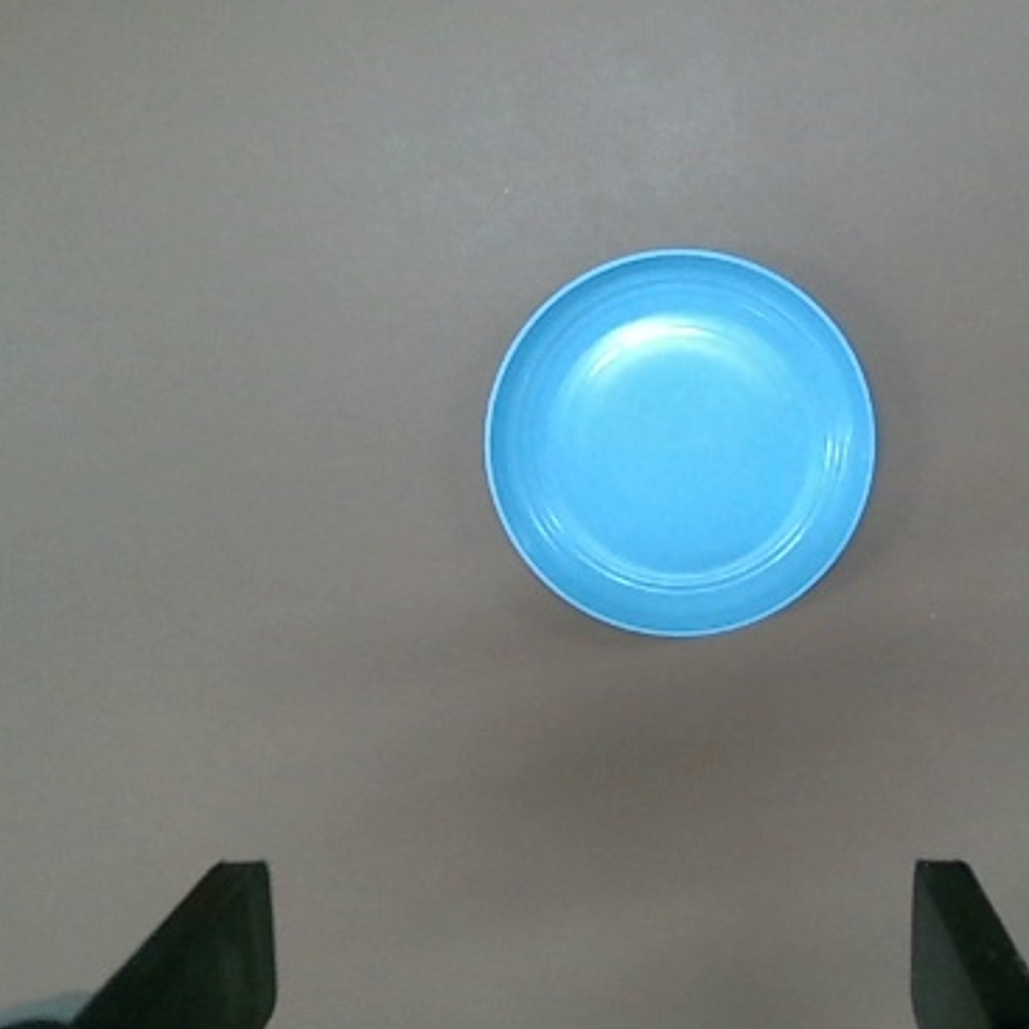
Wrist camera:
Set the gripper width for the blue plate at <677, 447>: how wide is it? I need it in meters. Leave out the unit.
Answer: 0.196
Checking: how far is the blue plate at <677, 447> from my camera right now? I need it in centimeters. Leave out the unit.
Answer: 56.7
